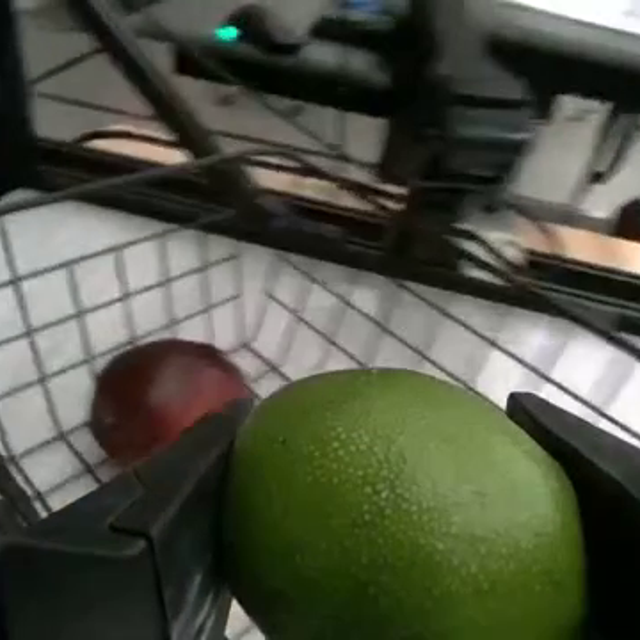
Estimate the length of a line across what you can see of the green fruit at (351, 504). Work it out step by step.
Actual size ≈ 4.6 cm
Opposite edges: (226, 504), (576, 504)
Size in pixels = 576 - 226 = 350 px
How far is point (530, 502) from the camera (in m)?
0.07
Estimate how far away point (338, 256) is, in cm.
45.8
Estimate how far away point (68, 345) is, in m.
0.36
